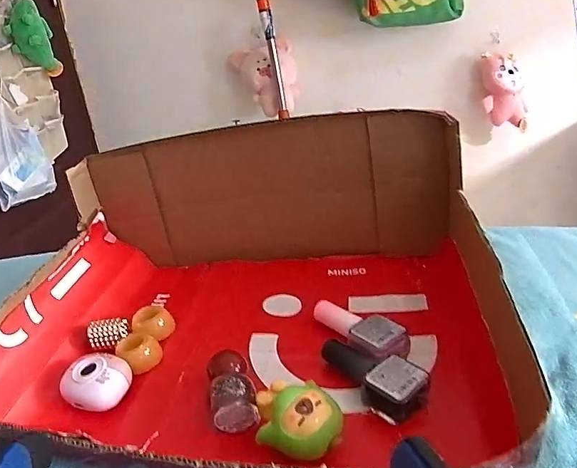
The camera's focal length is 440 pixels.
**Of the spot at pixel <481, 239> and the spot at pixel <280, 248>, which sits deeper in the scene?**
The spot at pixel <280, 248>

**Which is the closer of the two, the spot at pixel <531, 283> or the spot at pixel <404, 78>?**
The spot at pixel <531, 283>

**The spot at pixel <531, 283> to the spot at pixel <423, 139>, how far? A rough figure will do.**
Around 16 centimetres

